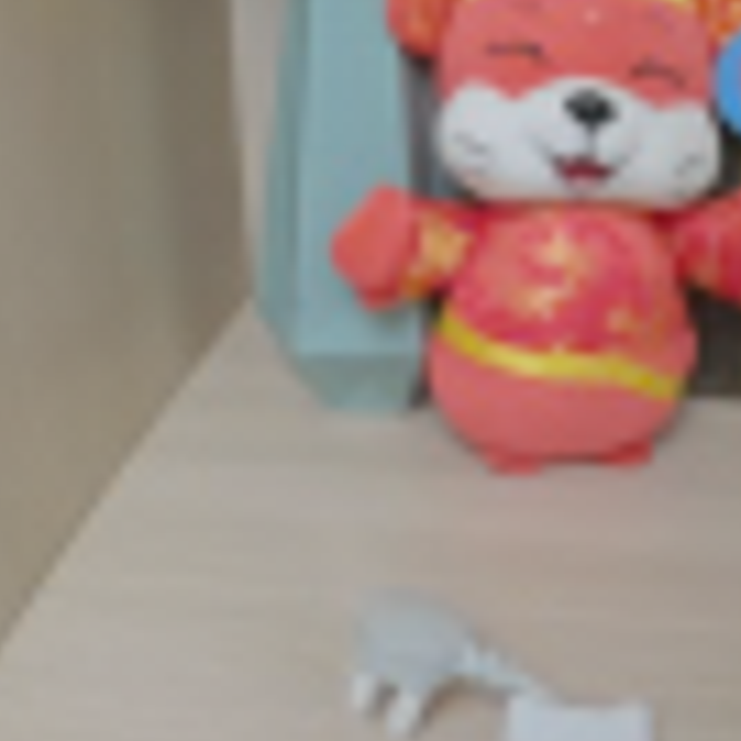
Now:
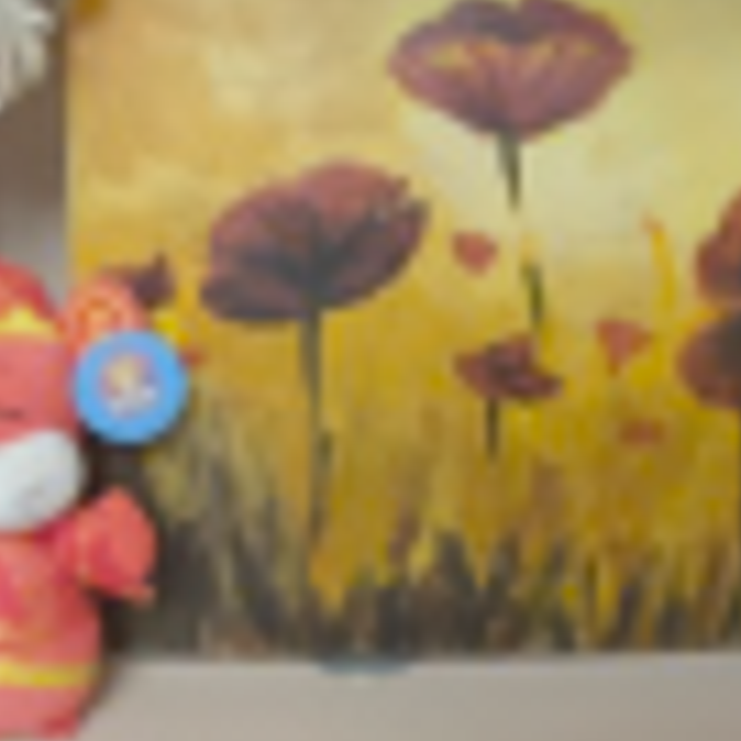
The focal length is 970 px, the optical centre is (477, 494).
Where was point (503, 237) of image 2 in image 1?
out of view
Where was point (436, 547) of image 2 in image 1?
out of view
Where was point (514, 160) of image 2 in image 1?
out of view
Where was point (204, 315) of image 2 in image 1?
out of view
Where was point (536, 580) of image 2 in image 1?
out of view
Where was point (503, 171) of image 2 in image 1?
out of view
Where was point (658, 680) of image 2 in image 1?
out of view
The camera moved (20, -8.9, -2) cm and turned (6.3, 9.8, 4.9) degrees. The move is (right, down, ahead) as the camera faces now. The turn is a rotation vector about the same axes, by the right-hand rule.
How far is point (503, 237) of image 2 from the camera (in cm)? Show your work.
In image 1: out of view, so can't triangulate
Depth by eye ≈ 43.7 cm
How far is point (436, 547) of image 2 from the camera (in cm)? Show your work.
In image 1: out of view, so can't triangulate
Depth by eye ≈ 47.8 cm
